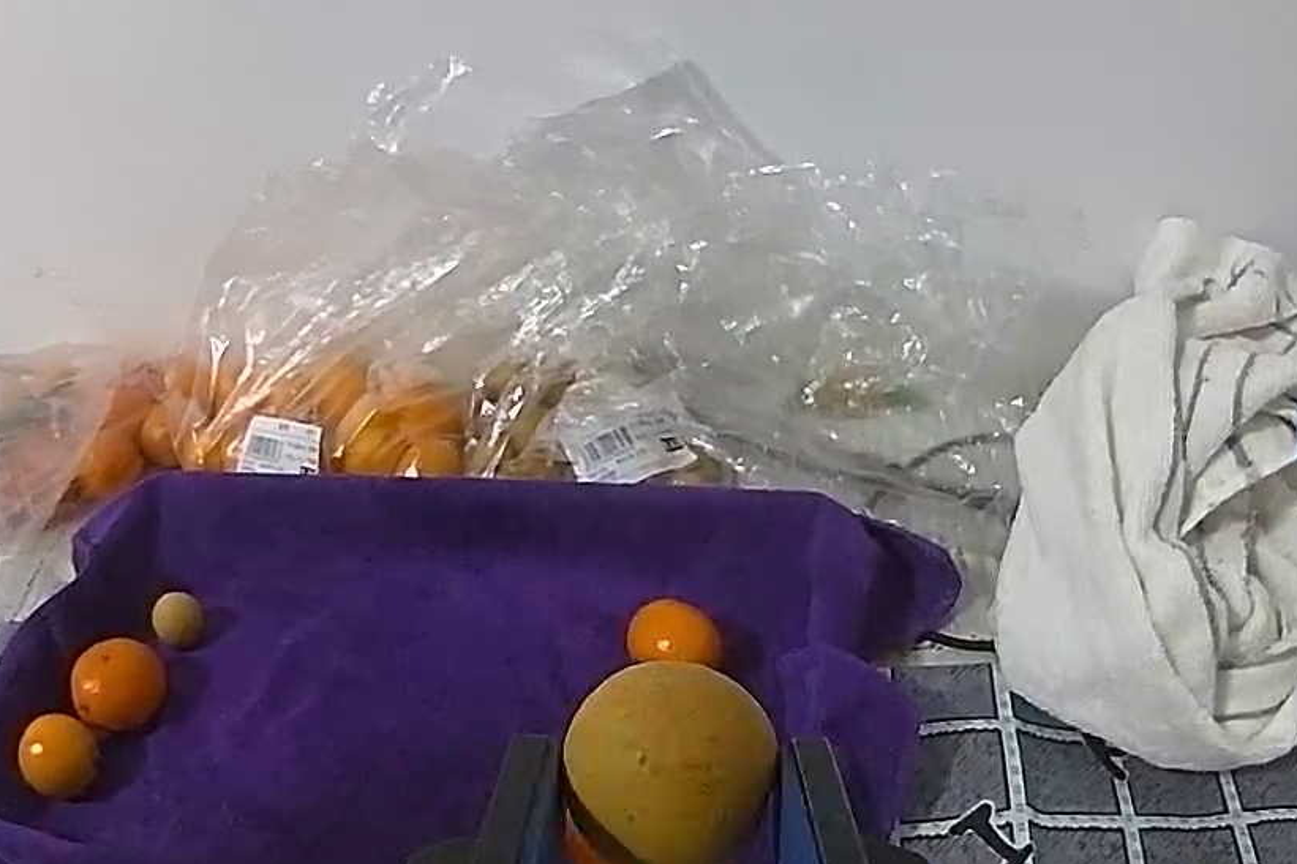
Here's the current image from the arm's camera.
> In the image, to move the duller yellow-green fruit at (670,768) to the white cloth at (1188,520), is the direction down or up? Return JSON.
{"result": "up"}
> Identify the direction, left or right, in which the purple towel at (414,615) must move to be horizontally centred in the picture. Return JSON.
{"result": "right"}
> Which way along the image's horizontal axis does the purple towel at (414,615) need to go to meet the white cloth at (1188,520)? Reply with left or right. Return JSON.
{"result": "right"}
> Look at the purple towel at (414,615). Is the duller yellow-green fruit at (670,768) closer to the camera than that, or farther? Return JSON.
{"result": "closer"}
> Does sliding the white cloth at (1188,520) across to the duller yellow-green fruit at (670,768) bring it closer to the camera or take it farther from the camera? Return JSON.
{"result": "closer"}
> Given the duller yellow-green fruit at (670,768), is the purple towel at (414,615) left or right of it in the image? Return JSON.
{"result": "left"}
> Is a finger opening of 1.2 cm wide enough for the duller yellow-green fruit at (670,768)? Return JSON.
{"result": false}
